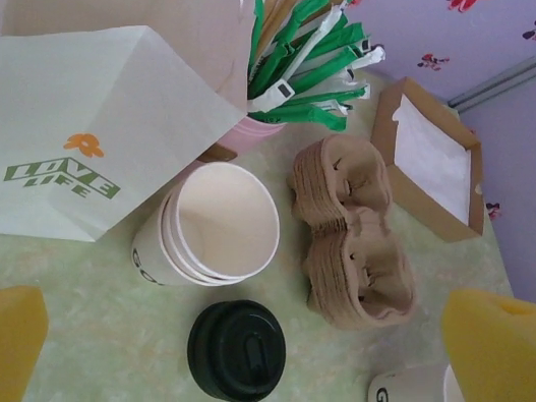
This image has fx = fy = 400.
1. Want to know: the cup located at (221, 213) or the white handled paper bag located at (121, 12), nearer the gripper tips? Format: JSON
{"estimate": "cup"}
